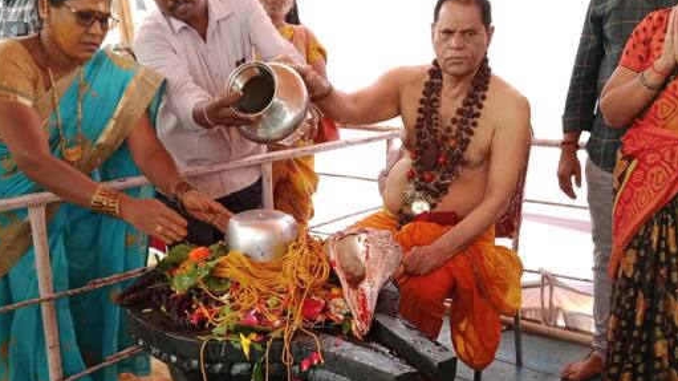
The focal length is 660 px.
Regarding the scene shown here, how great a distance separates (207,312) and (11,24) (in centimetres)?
209

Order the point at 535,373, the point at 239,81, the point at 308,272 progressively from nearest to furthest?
the point at 308,272, the point at 239,81, the point at 535,373

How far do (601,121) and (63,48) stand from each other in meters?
2.23

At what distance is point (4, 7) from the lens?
3.05 m

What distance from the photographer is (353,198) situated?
26.7ft

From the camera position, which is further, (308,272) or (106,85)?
(106,85)

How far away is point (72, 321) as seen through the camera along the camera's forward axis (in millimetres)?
2416

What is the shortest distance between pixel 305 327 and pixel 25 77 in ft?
4.08

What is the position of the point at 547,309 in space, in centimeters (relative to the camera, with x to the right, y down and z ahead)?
(121, 69, 383)

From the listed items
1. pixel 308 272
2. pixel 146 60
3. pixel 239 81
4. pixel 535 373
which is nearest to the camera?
pixel 308 272

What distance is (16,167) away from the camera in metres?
2.24

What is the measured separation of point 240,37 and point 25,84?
1.07 meters

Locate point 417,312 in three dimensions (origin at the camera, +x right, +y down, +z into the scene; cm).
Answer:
(29, 45, 246)

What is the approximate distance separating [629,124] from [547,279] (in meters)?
1.50

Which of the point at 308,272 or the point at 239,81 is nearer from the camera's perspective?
the point at 308,272

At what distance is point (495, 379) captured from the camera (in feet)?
10.9

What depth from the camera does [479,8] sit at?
2.42 meters

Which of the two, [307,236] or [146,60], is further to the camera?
[146,60]

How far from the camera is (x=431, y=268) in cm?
244

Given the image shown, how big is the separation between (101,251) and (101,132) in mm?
462

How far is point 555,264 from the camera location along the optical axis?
547cm

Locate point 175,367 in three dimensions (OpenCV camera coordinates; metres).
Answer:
(-0.40, 0.43, 1.63)

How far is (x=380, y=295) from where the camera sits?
1.82 meters
